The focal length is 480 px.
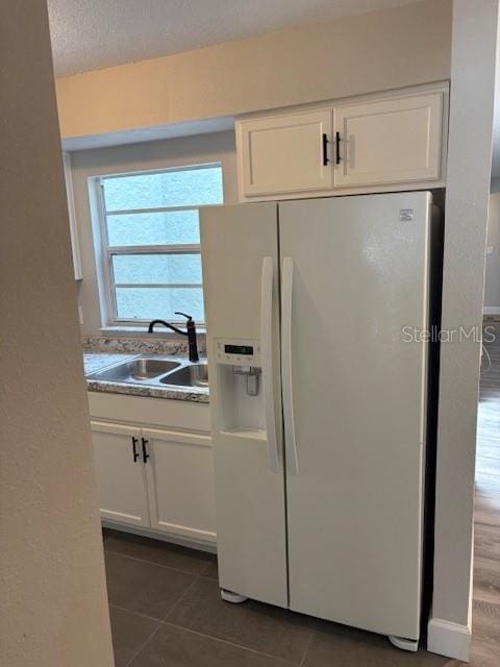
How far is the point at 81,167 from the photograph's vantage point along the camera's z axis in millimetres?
3072

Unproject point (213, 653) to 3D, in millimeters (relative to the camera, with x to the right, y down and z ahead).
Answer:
(-144, 1250, 1892)

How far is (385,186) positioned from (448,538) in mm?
1342

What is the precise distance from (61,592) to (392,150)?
1.71 m

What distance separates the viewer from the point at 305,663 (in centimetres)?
183

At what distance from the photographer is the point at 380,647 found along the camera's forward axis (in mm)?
1895

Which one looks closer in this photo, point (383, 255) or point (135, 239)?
point (383, 255)

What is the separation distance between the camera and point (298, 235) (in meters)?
1.73

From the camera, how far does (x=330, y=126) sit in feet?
6.17

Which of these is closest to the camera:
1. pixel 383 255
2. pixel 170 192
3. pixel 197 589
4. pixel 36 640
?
pixel 36 640

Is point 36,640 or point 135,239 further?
point 135,239

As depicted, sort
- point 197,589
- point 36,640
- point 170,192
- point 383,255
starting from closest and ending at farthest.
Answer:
point 36,640 < point 383,255 < point 197,589 < point 170,192

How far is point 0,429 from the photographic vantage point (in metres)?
0.65

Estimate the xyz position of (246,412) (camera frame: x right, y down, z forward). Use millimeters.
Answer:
(-15, 333, 2055)

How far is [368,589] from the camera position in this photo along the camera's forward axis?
1858 mm

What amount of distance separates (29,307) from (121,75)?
197cm

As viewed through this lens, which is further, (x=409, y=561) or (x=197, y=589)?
(x=197, y=589)

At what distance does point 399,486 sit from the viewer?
175cm

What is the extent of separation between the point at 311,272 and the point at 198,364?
1.15m

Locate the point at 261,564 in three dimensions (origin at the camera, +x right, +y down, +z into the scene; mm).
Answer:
(50, 971, 2039)

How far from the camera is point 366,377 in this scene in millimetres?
1729

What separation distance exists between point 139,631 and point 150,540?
2.02ft

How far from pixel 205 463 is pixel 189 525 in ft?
1.22
